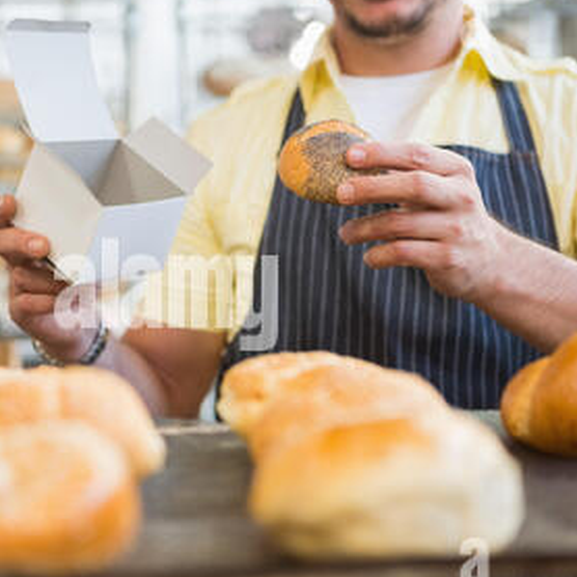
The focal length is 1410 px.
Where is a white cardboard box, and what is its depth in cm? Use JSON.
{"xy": [92, 162], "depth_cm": 101.6}
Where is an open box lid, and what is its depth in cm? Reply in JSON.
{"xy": [57, 81], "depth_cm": 98.8}
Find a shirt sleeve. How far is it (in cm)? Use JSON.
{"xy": [194, 256], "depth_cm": 135.8}
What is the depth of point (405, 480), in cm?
67.9
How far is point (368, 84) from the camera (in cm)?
132.1
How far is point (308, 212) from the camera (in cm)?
125.9
